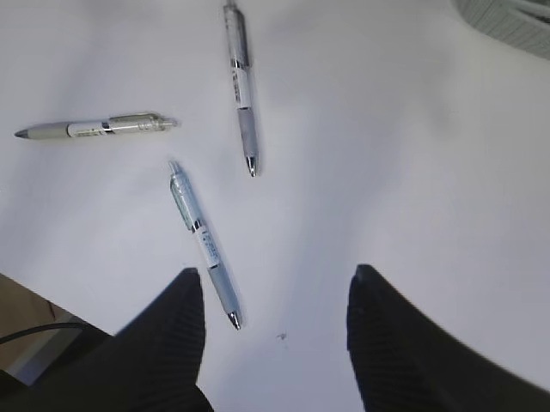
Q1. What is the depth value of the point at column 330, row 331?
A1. approx. 33.9 centimetres

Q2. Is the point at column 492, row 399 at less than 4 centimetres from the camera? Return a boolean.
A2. false

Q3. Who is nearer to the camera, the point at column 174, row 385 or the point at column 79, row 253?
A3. the point at column 174, row 385

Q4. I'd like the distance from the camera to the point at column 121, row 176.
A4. approx. 36.9 centimetres

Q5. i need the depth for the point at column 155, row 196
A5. approx. 36.3 centimetres

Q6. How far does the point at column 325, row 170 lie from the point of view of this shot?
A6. approx. 33.6 centimetres

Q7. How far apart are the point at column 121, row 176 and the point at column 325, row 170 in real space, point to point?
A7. approx. 17.7 centimetres

